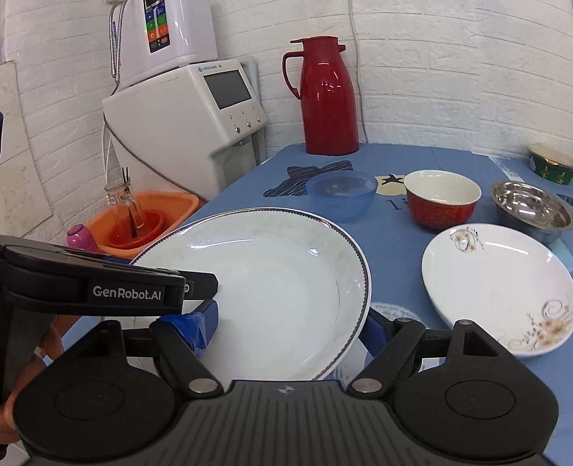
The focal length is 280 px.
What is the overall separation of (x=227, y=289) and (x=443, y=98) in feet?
2.291

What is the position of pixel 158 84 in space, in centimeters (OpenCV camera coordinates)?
(-31.9, -37.1, 57.2)

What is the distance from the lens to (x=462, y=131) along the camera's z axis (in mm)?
590

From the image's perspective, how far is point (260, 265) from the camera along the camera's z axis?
179 mm

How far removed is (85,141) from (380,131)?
0.923 metres

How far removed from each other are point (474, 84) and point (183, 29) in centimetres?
73.0

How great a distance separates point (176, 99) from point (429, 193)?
1.909 ft

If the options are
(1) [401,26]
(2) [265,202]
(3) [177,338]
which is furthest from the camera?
(1) [401,26]

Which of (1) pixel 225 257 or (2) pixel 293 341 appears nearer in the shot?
(2) pixel 293 341

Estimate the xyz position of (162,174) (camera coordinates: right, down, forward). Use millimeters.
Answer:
(-354, -167, 735)

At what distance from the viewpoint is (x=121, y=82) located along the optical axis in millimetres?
633

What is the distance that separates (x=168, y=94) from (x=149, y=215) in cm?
37.0

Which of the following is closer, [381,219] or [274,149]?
[381,219]

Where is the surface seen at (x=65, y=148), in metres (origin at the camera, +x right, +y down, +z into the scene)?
(-0.704, -0.271, 0.653)

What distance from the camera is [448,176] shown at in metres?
0.347

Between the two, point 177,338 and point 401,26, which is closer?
point 177,338

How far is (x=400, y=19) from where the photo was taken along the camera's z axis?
0.498 m

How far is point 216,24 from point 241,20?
0.089 m

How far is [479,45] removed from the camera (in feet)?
1.462

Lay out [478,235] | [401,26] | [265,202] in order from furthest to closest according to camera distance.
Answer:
[401,26] > [265,202] > [478,235]

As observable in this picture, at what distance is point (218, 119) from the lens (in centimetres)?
59.0

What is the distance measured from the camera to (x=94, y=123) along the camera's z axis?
73.6cm

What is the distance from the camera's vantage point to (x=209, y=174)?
0.678 metres
